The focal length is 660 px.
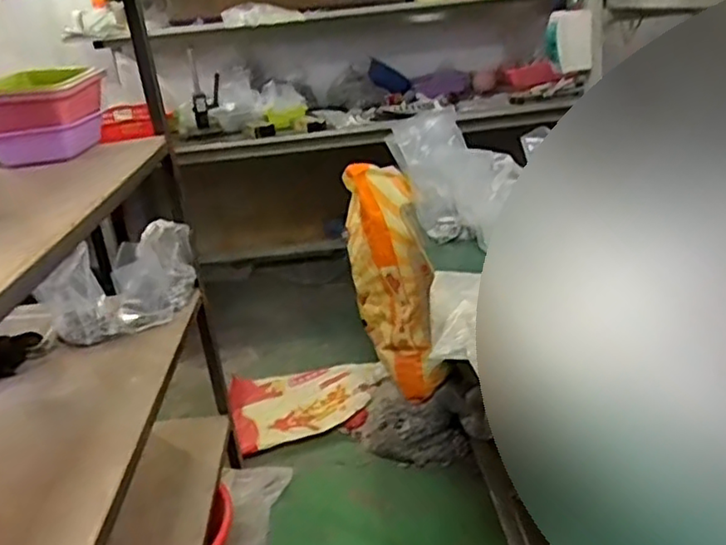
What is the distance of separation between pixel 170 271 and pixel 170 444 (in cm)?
45.1

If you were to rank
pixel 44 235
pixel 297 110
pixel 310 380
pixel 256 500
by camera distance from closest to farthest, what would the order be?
1. pixel 44 235
2. pixel 256 500
3. pixel 310 380
4. pixel 297 110

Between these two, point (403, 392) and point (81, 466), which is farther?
point (403, 392)

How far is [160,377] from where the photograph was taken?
1261 millimetres

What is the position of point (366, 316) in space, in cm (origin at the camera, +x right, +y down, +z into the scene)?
(1.1, 13.2, 201.9)

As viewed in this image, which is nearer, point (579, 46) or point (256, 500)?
point (579, 46)

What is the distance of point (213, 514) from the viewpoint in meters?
1.512

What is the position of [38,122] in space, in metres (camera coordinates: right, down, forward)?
(-0.648, -0.300, 1.328)

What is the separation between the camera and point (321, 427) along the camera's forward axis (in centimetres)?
206.7

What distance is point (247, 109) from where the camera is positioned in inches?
112.44

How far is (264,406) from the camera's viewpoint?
228.2cm

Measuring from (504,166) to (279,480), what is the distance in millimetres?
1032

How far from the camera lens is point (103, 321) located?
4.693ft

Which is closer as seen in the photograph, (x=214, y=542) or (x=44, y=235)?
(x=44, y=235)

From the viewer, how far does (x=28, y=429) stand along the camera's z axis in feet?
3.707

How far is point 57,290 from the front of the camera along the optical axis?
55.58 inches

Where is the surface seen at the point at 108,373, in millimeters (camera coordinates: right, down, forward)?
(-490, 194, 1279)

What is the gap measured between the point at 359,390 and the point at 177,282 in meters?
0.800

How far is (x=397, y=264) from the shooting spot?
184.4 cm

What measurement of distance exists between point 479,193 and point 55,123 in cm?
90.5

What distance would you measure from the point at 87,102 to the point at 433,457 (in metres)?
1.327

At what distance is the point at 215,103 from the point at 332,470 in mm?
1675

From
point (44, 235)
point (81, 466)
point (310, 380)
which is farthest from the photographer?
point (310, 380)
